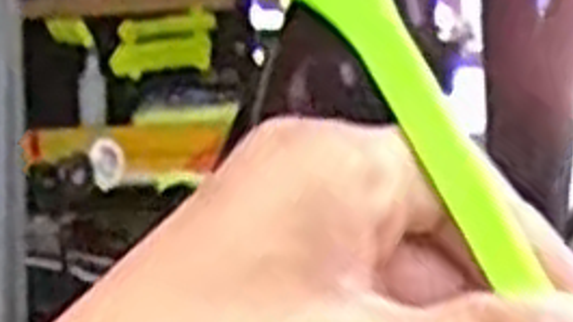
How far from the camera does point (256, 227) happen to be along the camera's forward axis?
0.236 m

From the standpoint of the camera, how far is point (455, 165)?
0.886 feet

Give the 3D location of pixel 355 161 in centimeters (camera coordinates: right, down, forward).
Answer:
(1.3, 0.0, 25.5)

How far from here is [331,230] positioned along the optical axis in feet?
0.810

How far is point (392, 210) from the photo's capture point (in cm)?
26.0

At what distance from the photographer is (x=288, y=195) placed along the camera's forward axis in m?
0.241

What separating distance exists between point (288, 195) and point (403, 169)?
3.1 centimetres

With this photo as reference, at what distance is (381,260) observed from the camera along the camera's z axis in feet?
0.863

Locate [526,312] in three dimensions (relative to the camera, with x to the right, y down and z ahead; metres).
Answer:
(0.043, 0.027, 0.249)

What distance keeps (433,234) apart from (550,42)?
911 millimetres

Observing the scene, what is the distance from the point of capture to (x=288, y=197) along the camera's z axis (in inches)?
9.47

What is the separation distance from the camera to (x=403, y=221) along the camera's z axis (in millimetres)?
264

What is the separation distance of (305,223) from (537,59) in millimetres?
932

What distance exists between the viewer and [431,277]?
277 millimetres

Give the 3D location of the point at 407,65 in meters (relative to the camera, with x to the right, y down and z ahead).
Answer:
(0.023, -0.018, 0.269)

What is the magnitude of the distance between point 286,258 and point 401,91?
0.157 ft
